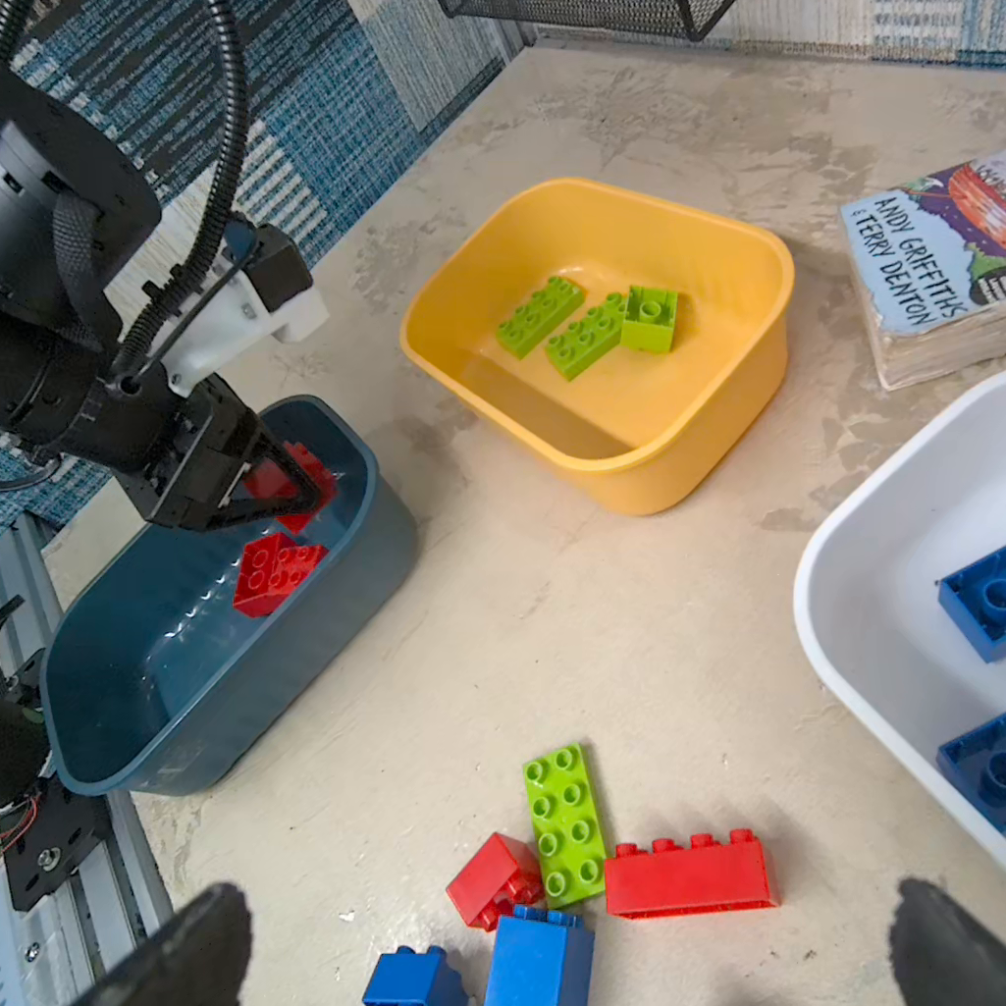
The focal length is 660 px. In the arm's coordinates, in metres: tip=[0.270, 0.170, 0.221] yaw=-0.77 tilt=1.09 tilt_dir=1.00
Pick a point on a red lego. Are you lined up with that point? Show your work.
Red lego: at (710, 877)
Where the gripper would land if lowered vertically: (770, 1000)
Gap right in the picture ≈ -0.014 m
Gap up in the picture ≈ 0.037 m
Picture right, in the arm's axes = (cos(yaw), sin(yaw)) = (cos(-0.77), sin(-0.77)) = (0.718, -0.696)
Picture up, in the arm's axes = (-sin(yaw), cos(yaw)) = (0.696, 0.718)
Move = gap right · picture right + gap up · picture up = -0.014 · (0.718, -0.696) + 0.037 · (0.696, 0.718) = (0.016, 0.036) m
Goal = tip + move = (0.270, 0.170) + (0.016, 0.036) = (0.286, 0.206) m
Length of the move = √(0.016² + 0.036²) = 0.039 m
Lined up (within 0.02 m)? 0.039 ≥ 0.02, so no
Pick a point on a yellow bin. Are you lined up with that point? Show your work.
Yellow bin: at (617, 228)
Where the gripper would land if lowered vertically: (770, 1000)
Gap right in the picture ≈ -0.030 m
Gap up in the picture ≈ 0.415 m
Picture right, in the arm's axes = (cos(yaw), sin(yaw)) = (cos(-0.77), sin(-0.77)) = (0.718, -0.696)
Picture up, in the arm's axes = (-sin(yaw), cos(yaw)) = (0.696, 0.718)
Move = gap right · picture right + gap up · picture up = -0.030 · (0.718, -0.696) + 0.415 · (0.696, 0.718) = (0.267, 0.319) m
Goal = tip + move = (0.270, 0.170) + (0.267, 0.319) = (0.537, 0.489) m
Length of the move = √(0.267² + 0.319²) = 0.416 m
Lined up (within 0.02 m)? 0.416 ≥ 0.02, so no
